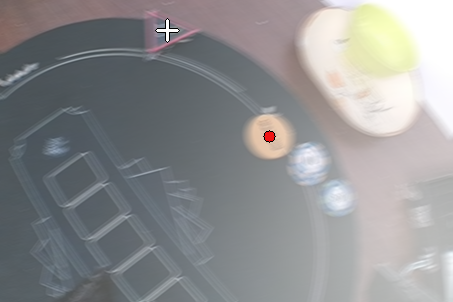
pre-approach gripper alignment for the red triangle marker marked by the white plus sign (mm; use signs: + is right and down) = [-82, -59]
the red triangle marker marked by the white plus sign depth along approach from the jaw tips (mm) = 269
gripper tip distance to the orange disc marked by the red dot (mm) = 226
